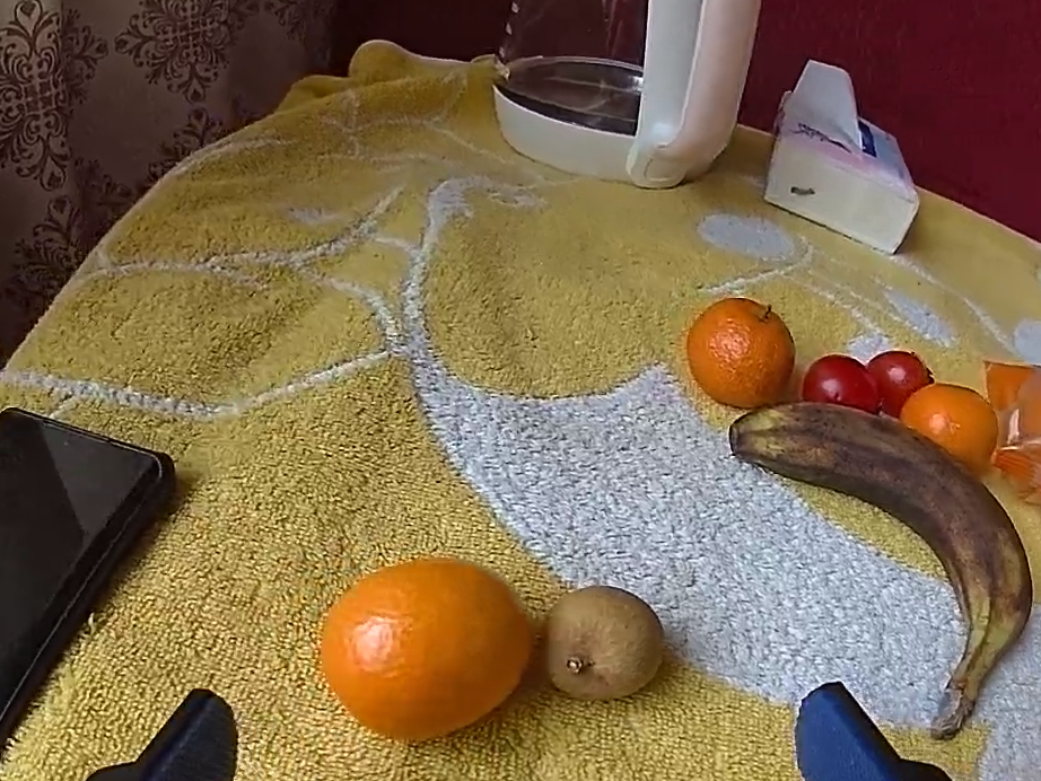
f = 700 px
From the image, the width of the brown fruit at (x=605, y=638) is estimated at 3 cm.
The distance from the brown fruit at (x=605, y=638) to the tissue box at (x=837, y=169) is 34 cm.
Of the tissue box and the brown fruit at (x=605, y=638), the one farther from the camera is the tissue box.
